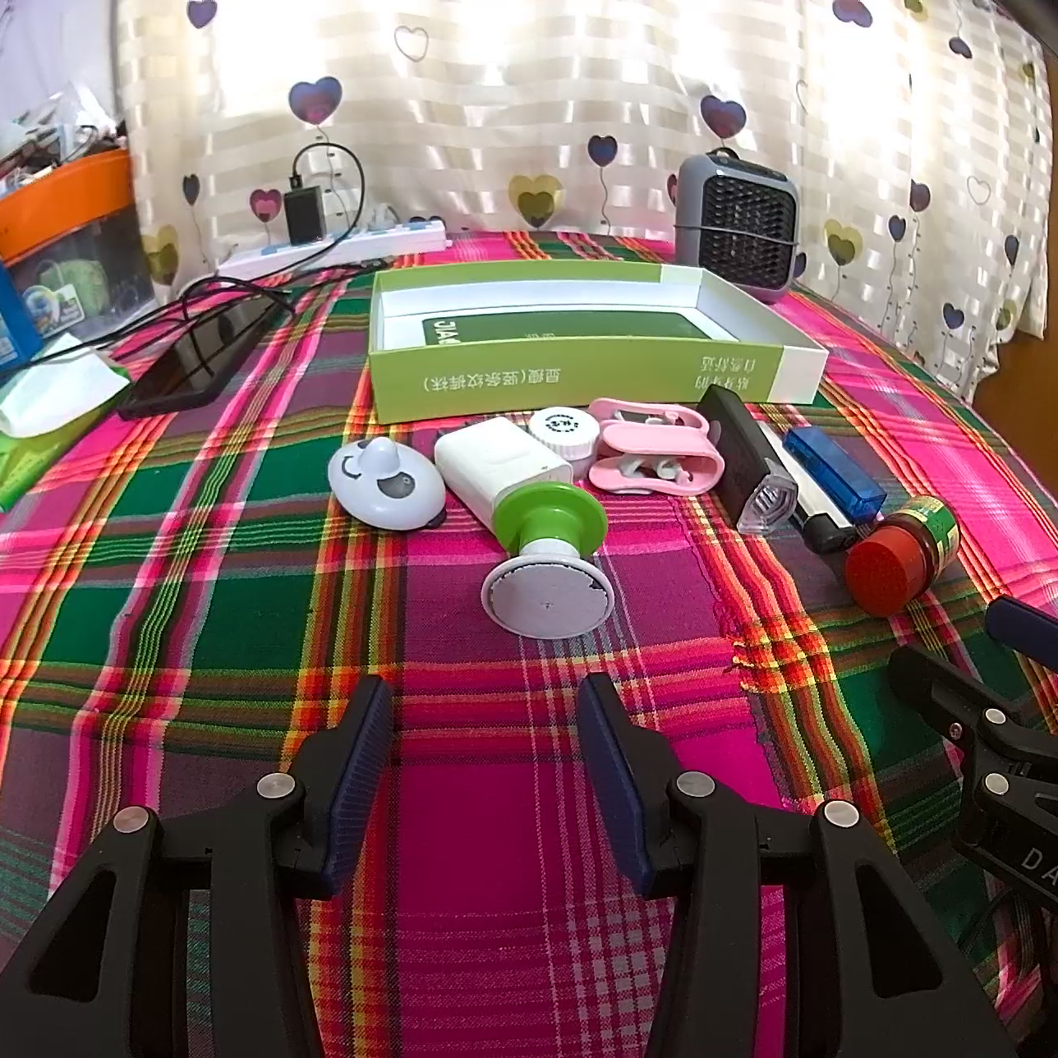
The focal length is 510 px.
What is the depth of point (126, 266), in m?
0.396
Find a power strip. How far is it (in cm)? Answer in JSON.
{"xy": [425, 235], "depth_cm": 45.2}
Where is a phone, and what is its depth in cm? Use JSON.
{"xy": [202, 361], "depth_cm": 26.9}
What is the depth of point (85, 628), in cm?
14.2
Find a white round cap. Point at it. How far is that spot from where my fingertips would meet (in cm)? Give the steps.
Where the fingertips would meet: pixel (480, 689), depth: about 13.1 cm
White round cap: pixel (567, 431), depth: about 17.9 cm
Ahead = object depth - fingertip depth = 17.9 - 13.1 = 4.8 cm
Right of the fingertips: about 3.1 cm
Down from the fingertips: about -8.1 cm
Total distance = sqrt(ahead^2 + right^2 + down^2) = sqrt(4.8^2 + 3.1^2 + (-8.1)^2) = 9.9 cm
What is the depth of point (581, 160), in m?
0.471
